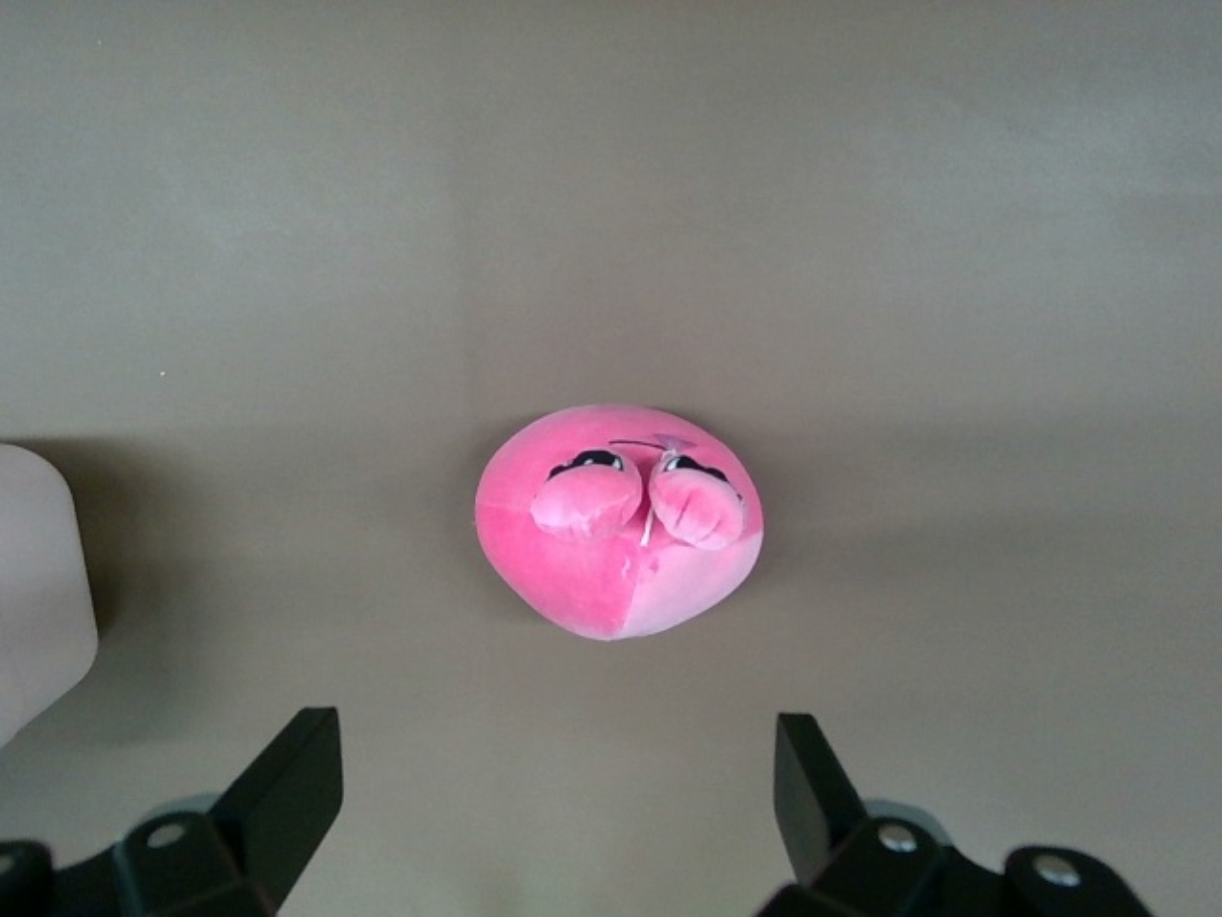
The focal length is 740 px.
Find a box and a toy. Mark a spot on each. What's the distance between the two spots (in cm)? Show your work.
Box: pixel (37, 595), depth ≈ 50.0 cm
Toy: pixel (623, 518), depth ≈ 36.9 cm
Gap across the image ≈ 40.4 cm
Depth gap = 50.0 - 36.9 = 13.1 cm
Straight-line distance = √(gap across the image² + depth gap²) = √(40.4² + 13.1²) = 42.5 cm
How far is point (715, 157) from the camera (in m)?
0.503
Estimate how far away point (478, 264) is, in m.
0.519
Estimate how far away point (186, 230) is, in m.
0.514
